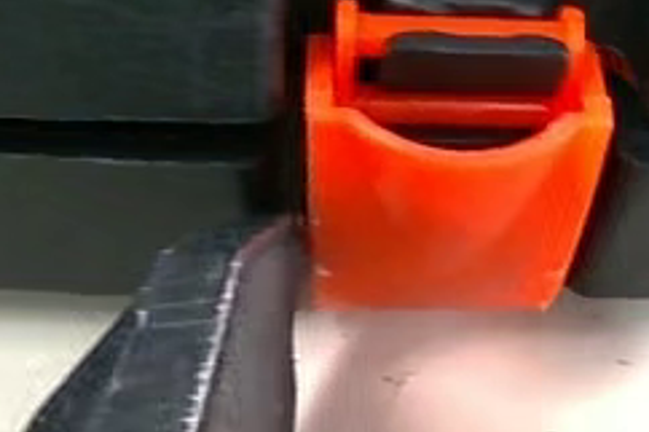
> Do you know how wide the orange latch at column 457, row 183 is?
around 2.6 centimetres
